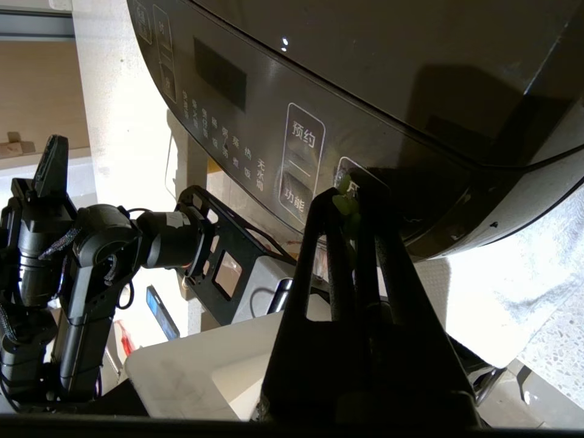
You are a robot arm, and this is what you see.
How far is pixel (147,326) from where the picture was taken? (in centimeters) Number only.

112.0

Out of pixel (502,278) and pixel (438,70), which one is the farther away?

pixel (502,278)

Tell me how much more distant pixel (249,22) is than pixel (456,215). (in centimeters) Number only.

3.1

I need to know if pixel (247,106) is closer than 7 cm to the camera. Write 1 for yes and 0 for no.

0

